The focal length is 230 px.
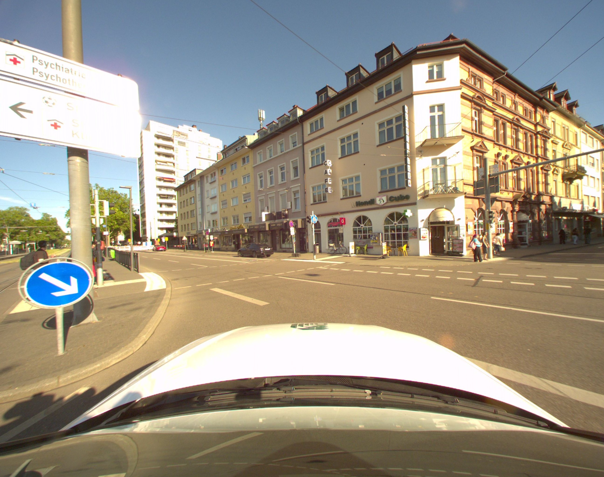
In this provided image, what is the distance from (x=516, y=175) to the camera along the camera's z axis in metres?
21.2

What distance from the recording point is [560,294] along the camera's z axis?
531 centimetres

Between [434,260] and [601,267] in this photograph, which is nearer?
[601,267]

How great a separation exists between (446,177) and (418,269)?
33.0 ft

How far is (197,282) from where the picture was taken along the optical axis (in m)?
8.23

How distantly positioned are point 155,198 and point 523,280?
88.8m

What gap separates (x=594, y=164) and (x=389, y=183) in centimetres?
3933

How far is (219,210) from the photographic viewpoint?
3879 centimetres

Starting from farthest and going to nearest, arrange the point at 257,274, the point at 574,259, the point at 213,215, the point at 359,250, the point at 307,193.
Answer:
1. the point at 213,215
2. the point at 307,193
3. the point at 359,250
4. the point at 574,259
5. the point at 257,274

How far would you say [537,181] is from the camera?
2310 cm

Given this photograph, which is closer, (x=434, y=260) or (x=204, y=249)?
(x=434, y=260)

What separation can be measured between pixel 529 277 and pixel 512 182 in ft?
60.3

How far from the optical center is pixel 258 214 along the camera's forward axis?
30.9m

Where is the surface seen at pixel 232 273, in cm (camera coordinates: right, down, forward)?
(-342, 165, 1047)

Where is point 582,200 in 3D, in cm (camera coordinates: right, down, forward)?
(3623, -469, 2965)

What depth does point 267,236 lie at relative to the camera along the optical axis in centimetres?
3162

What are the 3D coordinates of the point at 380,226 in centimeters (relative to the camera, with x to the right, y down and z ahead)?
(615, -91, 1864)

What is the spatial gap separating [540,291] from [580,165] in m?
34.4

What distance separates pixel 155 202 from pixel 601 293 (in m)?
90.0

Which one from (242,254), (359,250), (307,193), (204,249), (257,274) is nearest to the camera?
(257,274)

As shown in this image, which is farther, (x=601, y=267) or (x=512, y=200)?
(x=512, y=200)

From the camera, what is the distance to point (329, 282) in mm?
7606

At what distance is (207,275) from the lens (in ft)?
32.7
